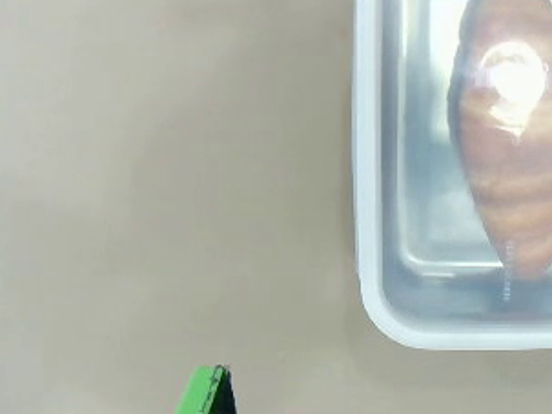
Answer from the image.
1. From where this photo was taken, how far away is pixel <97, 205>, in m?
About 0.367 m.
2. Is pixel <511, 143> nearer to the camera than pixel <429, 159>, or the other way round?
Should be pixel <511, 143>.
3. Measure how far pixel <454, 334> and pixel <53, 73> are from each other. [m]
They're about 0.253 m apart.
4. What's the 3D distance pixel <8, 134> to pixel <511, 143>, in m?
About 0.277 m.
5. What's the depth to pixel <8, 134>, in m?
Pixel <8, 134> sits about 0.367 m away.
